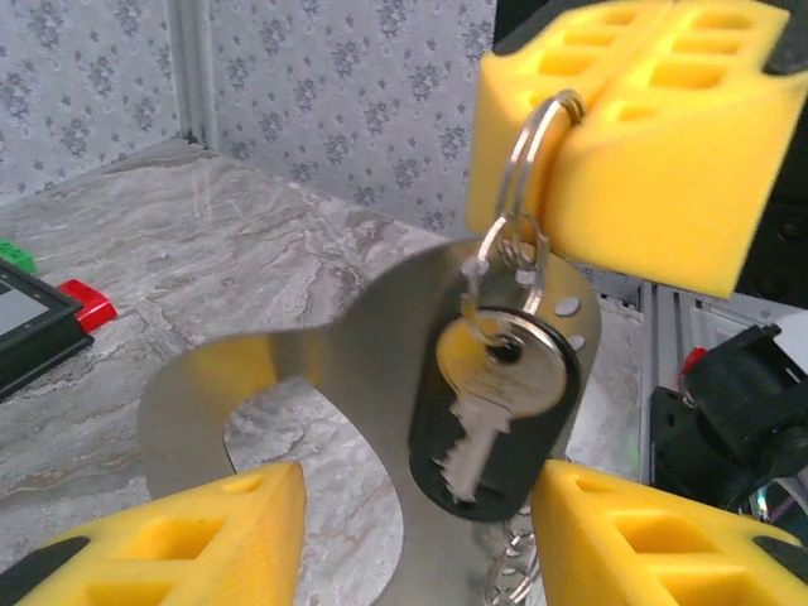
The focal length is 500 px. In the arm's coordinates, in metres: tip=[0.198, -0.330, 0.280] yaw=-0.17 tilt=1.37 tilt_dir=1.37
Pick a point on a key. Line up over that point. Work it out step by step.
Key: pixel (495, 402)
Going straight down, the gripper lands: below the image
Gap right in the image ≈ 0.009 m
Gap up in the image ≈ 0.005 m
Image right, in the arm's axes = (cos(yaw), sin(yaw)) = (cos(-0.17), sin(-0.17)) = (0.986, -0.169)
Image up, in the arm's axes = (-sin(yaw), cos(yaw)) = (0.169, 0.986)
Move = gap right × image right + gap up × image up = 0.009 × (0.986, -0.169) + 0.005 × (0.169, 0.986) = (0.010, 0.003) m
Target = tip + move = (0.198, -0.330) + (0.010, 0.003) = (0.208, -0.327) m
Length of the move = √(0.010² + 0.003²) = 0.010 m
Lined up to begin with (within 0.02 m)? 0.010 < 0.02, so yes
